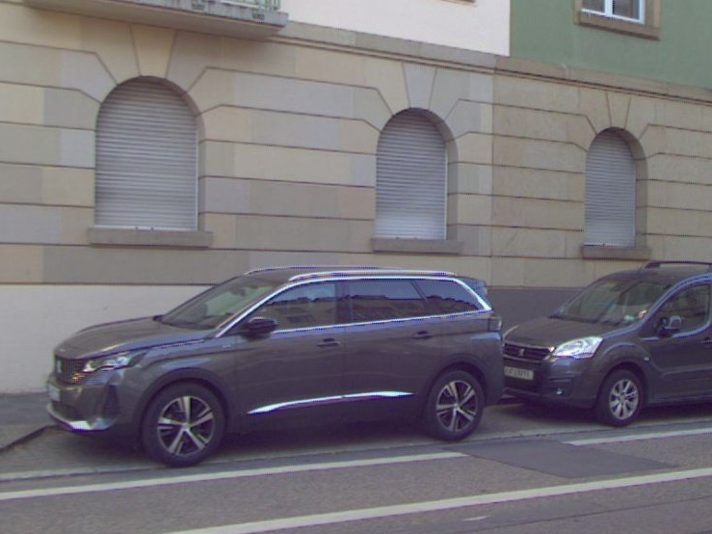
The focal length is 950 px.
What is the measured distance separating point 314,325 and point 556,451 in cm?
244

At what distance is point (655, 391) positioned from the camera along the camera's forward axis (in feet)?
36.2

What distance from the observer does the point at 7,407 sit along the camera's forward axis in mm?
9619

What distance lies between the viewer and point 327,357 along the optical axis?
875 centimetres

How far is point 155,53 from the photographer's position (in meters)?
12.0

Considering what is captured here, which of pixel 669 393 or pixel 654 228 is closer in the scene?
pixel 669 393

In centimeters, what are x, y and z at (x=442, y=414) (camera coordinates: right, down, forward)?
(93, 152, 1009)

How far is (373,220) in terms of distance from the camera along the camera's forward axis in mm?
13835

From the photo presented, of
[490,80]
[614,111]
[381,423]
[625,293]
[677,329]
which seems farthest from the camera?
[614,111]

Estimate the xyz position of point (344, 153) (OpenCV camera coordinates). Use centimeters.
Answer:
(-15, -151, 1328)

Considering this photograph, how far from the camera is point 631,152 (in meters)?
16.2

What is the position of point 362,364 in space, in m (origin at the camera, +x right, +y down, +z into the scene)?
(0.07, 0.90, 9.01)

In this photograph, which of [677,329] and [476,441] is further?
[677,329]

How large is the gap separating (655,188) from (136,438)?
35.5 feet

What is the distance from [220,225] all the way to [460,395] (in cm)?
437

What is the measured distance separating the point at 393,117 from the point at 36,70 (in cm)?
512

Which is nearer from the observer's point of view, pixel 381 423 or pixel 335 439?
pixel 335 439

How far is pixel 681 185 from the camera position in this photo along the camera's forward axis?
16557mm

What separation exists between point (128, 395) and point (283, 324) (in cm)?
152

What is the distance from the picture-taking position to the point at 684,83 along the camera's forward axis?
16541 millimetres

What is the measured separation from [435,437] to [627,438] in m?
1.94

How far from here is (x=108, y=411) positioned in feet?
25.9

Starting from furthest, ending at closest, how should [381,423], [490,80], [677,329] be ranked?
1. [490,80]
2. [677,329]
3. [381,423]
